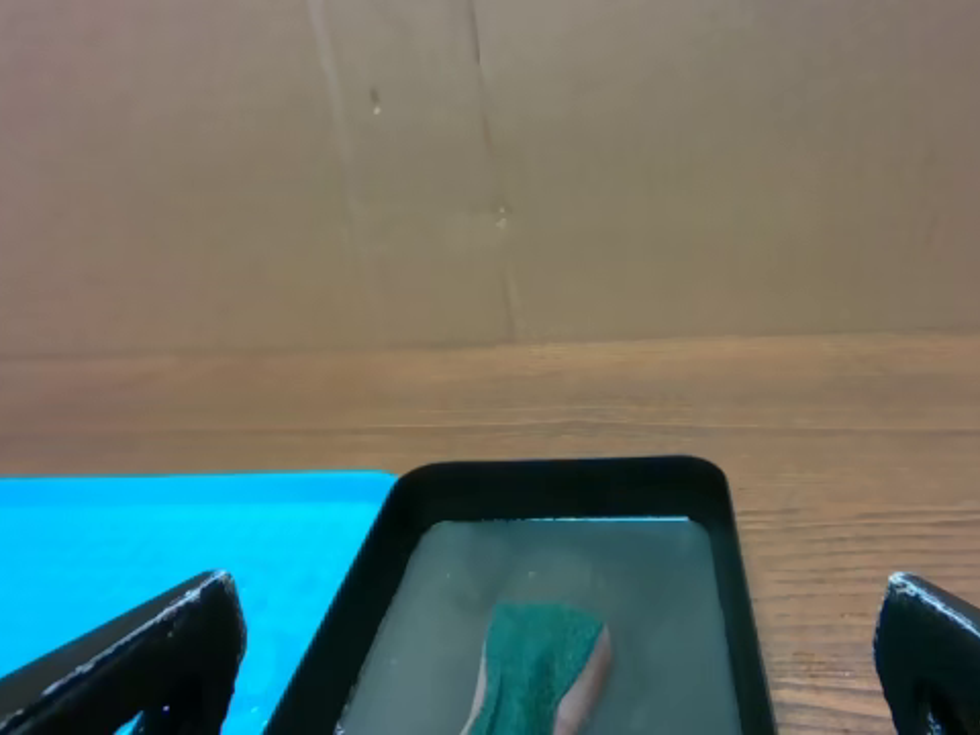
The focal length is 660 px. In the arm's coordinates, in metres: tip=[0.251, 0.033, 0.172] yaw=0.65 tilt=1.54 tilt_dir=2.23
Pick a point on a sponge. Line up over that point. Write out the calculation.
Sponge: at (546, 662)
Spot straight below the gripper: below the picture
Offset right in the picture ≈ -0.022 m
Offset up in the picture ≈ 0.126 m
Picture right, in the arm's axes = (cos(yaw), sin(yaw)) = (cos(0.65), sin(0.65)) = (0.796, 0.605)
Picture up, in the arm's axes = (-sin(yaw), cos(yaw)) = (-0.605, 0.796)
Move = offset right × picture right + offset up × picture up = -0.022 × (0.796, 0.605) + 0.126 × (-0.605, 0.796) = (-0.094, 0.087) m
Target = tip + move = (0.251, 0.033) + (-0.094, 0.087) = (0.157, 0.120) m
Distance to move = √((-0.094)² + 0.087²) = 0.128 m
Already lined up (within 0.02 m)? 0.128 ≥ 0.02, so no
